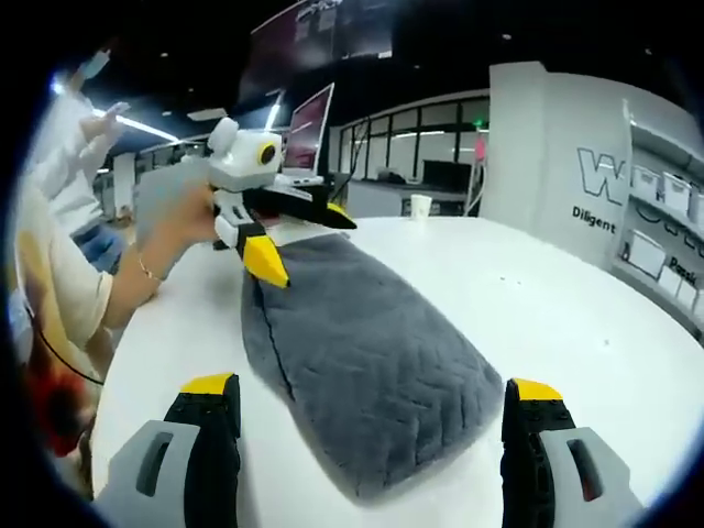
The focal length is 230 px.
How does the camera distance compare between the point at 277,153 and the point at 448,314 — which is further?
the point at 448,314

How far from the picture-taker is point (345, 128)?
5.50 meters

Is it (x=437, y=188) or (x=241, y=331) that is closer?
(x=241, y=331)

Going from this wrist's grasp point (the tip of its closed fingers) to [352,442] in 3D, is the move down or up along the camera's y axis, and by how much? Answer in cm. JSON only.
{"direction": "down", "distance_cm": 4.7}

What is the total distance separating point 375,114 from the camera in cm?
463.8

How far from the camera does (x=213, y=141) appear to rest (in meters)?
0.18

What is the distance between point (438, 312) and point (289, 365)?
0.532ft

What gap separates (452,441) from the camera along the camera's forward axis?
0.12 metres

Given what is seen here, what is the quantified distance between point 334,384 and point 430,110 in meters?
4.60

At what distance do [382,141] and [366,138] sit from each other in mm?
644

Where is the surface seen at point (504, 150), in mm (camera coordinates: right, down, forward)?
(1532, -1365, 1964)

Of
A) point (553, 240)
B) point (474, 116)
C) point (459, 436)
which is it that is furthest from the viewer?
point (474, 116)

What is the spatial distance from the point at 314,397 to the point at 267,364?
0.197ft

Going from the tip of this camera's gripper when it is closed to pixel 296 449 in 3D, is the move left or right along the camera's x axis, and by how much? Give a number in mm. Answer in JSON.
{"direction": "left", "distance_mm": 55}

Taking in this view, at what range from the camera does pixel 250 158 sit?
0.650 ft

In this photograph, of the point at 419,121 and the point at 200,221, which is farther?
the point at 419,121

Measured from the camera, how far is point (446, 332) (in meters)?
0.21

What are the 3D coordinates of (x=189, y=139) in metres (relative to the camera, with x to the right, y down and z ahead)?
(-3.807, -2.937, 3.337)

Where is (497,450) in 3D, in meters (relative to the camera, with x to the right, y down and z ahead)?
(0.094, 0.125, 0.109)

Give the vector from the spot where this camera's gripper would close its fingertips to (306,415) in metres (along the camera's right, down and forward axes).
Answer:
(-0.050, 0.039, 0.004)

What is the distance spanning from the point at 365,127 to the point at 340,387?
245.11 inches

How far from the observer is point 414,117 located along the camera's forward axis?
3747mm

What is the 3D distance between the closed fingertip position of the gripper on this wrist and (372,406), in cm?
3.4

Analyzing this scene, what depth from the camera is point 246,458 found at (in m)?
0.10

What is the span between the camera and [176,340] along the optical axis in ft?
0.59

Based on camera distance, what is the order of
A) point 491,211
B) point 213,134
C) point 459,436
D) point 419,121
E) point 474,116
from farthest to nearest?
point 419,121, point 474,116, point 491,211, point 213,134, point 459,436

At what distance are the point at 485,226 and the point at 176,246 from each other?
0.95m
